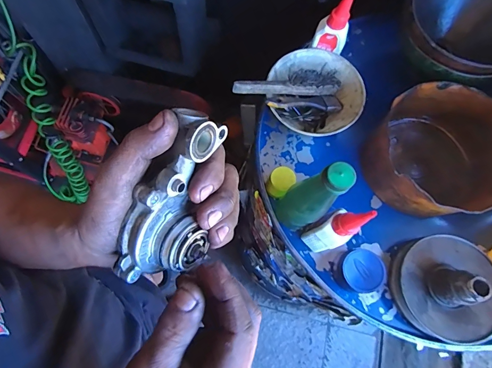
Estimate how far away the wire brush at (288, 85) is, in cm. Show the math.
Opposite edges: (233, 83), (340, 82)
Actual span across the view ≈ 17.3 cm
Span in pixels = √((340 − 233)² + (83 − 82)²) = 107 px
Focal length ≈ 330 px
Depth = focal length × actual span / span in pixels = 330 × 17.3 / 107 = 53.4 cm
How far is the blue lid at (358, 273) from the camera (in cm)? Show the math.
Opposite edges: (335, 274), (386, 273)
Actual span across the view ≈ 7.5 cm
Span in pixels = √((386 − 335)² + (274 − 273)²) = 51 px
Depth = focal length × actual span / span in pixels = 330 × 7.5 / 51 = 48.5 cm
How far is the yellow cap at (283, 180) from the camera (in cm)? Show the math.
Opposite edges: (292, 169), (268, 194)
Actual span across the view ≈ 5.4 cm
Span in pixels = √((292 − 268)² + (194 − 169)²) = 35 px
Depth = focal length × actual span / span in pixels = 330 × 5.4 / 35 = 50.9 cm
